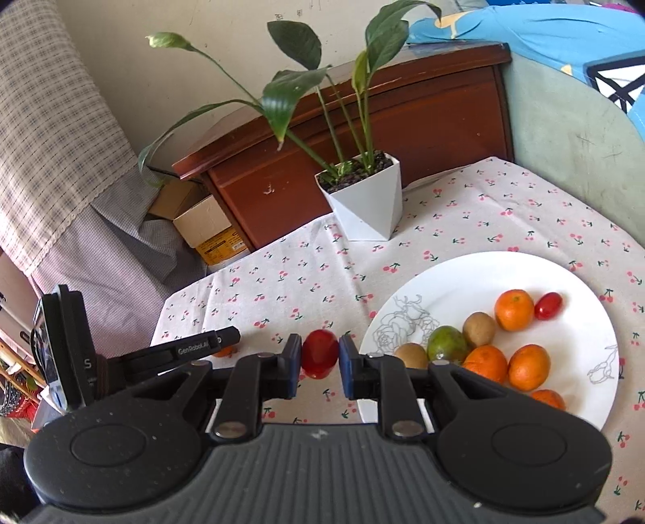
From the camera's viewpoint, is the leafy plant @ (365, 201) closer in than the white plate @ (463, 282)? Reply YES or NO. NO
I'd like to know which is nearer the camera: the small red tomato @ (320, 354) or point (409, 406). point (409, 406)
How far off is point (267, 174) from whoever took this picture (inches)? 14.9 inches
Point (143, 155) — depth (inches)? 10.2 inches
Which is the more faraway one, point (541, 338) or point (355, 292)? point (355, 292)
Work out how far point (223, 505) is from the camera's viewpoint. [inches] 1.4 inches
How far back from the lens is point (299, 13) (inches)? 20.7 inches
